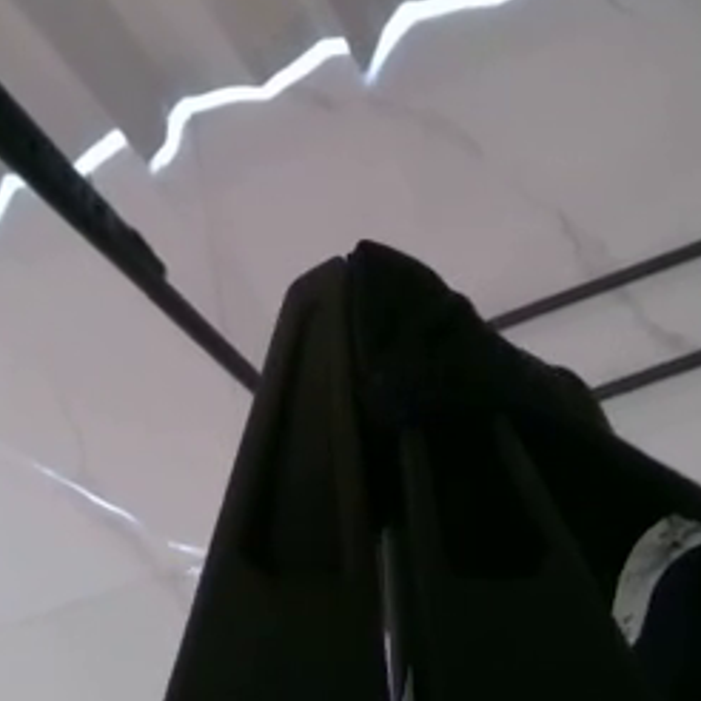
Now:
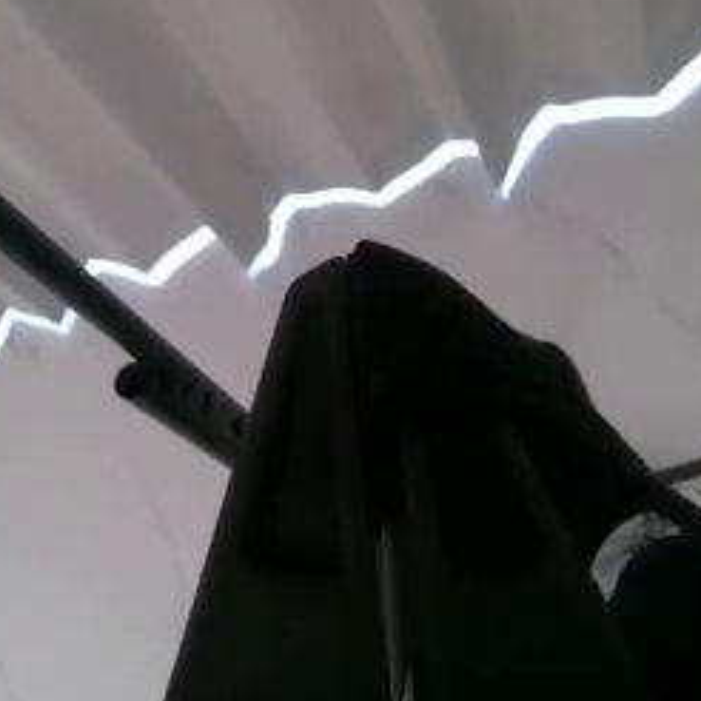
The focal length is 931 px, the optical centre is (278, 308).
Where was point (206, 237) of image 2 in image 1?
[116, 142]
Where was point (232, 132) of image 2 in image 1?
[121, 39]
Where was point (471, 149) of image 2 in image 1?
[342, 46]
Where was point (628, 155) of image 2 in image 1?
[480, 55]
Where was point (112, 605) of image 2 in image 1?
[19, 476]
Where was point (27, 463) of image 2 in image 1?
out of view
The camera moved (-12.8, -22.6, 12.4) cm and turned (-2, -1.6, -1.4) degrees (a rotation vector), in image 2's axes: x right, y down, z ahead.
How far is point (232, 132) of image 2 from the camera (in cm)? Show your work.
Same point in image 1: (121, 39)
Lens distortion: small
Corrected for the turn = (121, 39) rotated by (2, 1.6, 1.4) degrees = (153, 1)
Shift in y = 1 − 132 = -131 px
Pixels from centre = 1 − 308 = -307 px
Depth = (focal length × move down − pixels from centre × move ahead) ÷ shift = (931 × (-22.6) − (-307) × 12.4) ÷ (-131) = (-21040.6 − (-3806.8)) ÷ (-131) = -17233.8 ÷ (-131) = 131.6 cm
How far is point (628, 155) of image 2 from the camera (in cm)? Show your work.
Same point in image 1: (480, 55)
Lens distortion: small
Corrected for the turn = (480, 55) rotated by (2, 1.6, 1.4) degrees = (516, 23)
Shift in y = 23 − 155 = -132 px
Pixels from centre = 23 − 308 = -285 px
Depth = (focal length × move down − pixels from centre × move ahead) ÷ shift = (931 × (-22.6) − (-285) × 12.4) ÷ (-132) = (-21040.6 − (-3534)) ÷ (-132) = -17506.6 ÷ (-132) = 132.6 cm
